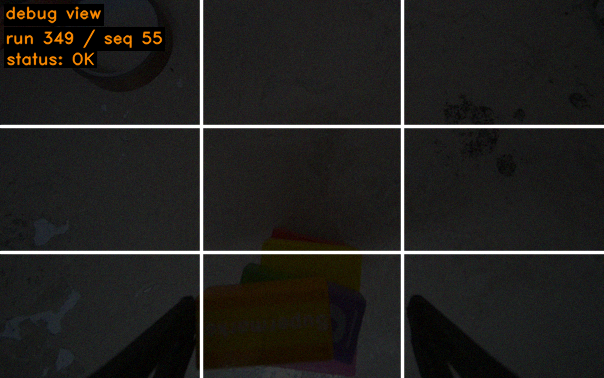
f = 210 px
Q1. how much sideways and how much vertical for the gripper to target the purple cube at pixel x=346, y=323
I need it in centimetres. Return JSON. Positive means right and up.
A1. {"right_cm": 2.3, "up_cm": -1.3}

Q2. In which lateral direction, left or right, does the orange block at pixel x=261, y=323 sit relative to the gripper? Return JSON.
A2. {"value": "left"}

